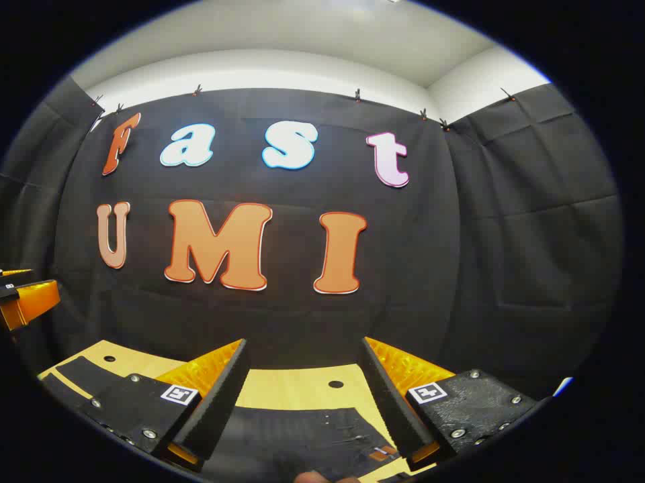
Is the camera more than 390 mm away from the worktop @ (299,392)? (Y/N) Y
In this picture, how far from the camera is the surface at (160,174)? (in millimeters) 588 mm
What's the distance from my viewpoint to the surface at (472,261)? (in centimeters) 73.2 cm
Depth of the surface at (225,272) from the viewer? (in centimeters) 60.7 cm
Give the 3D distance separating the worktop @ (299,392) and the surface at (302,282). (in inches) 16.2 in
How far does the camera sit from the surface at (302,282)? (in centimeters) 66.9 cm
